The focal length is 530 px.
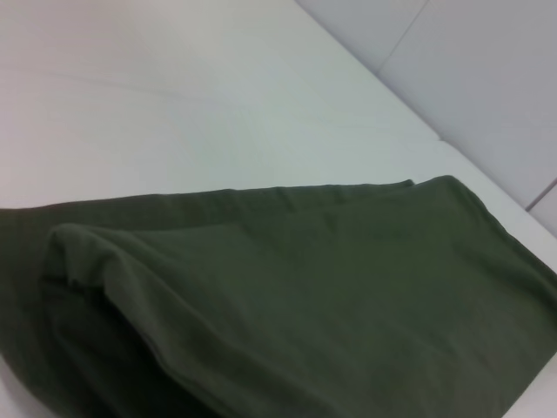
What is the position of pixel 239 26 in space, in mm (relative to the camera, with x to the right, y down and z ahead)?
(-49, -275, 789)

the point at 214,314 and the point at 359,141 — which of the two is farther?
the point at 359,141

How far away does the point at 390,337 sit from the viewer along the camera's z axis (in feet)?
1.22

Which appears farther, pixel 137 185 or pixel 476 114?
pixel 476 114

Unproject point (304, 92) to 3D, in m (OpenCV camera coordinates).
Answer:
(0.042, -0.161, 0.715)

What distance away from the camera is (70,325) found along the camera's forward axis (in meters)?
0.25

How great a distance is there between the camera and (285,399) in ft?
0.92

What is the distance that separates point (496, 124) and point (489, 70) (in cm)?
9.4

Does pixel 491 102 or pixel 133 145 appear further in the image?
pixel 491 102

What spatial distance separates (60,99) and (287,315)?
0.23 metres

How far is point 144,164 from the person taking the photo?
38.3cm

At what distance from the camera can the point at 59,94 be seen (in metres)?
0.39

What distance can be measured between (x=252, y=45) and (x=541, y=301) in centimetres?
49.0

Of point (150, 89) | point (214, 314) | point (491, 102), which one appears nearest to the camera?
point (214, 314)

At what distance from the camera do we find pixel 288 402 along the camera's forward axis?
27.9 cm

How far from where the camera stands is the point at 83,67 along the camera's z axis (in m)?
0.44

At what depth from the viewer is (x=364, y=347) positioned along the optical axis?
0.35 metres

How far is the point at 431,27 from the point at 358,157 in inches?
18.08

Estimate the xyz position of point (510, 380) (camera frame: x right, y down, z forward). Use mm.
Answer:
(186, 132, 419)

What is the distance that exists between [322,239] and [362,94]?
20.18 inches

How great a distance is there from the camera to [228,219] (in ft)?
1.26

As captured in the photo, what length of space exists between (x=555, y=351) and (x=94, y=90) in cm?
46.5

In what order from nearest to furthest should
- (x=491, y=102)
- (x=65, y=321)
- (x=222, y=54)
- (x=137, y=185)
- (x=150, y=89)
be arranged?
1. (x=65, y=321)
2. (x=137, y=185)
3. (x=150, y=89)
4. (x=222, y=54)
5. (x=491, y=102)
